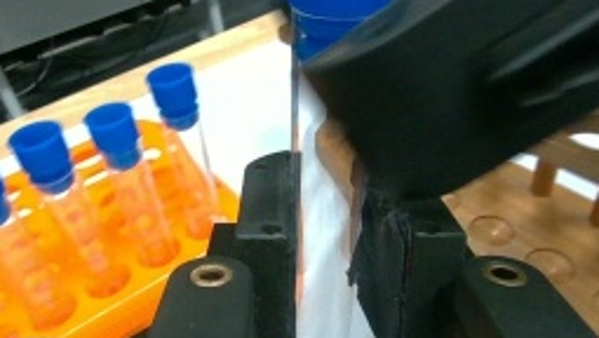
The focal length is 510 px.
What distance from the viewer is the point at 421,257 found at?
73mm

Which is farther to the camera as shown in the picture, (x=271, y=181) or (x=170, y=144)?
(x=170, y=144)

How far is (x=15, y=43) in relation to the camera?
154.6 centimetres

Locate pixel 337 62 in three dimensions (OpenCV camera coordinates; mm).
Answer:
(5, -13, 63)

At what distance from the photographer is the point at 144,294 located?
19.2cm

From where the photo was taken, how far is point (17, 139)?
0.505 feet

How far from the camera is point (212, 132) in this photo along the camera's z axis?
0.361 metres

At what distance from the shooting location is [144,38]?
6.902ft

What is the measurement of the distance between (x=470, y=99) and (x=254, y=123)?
0.307m

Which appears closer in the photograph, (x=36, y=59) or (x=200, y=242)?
(x=200, y=242)

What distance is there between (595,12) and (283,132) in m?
0.300

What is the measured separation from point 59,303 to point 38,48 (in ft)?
6.897

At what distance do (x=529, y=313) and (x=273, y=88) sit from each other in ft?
1.153

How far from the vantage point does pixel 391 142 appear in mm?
68

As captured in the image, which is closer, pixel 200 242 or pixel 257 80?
pixel 200 242

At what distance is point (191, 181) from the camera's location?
0.195m

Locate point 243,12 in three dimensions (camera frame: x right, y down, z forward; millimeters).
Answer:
(-245, -673, 2205)

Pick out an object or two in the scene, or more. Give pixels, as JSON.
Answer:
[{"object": "clear test tube", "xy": [325, 191]}]
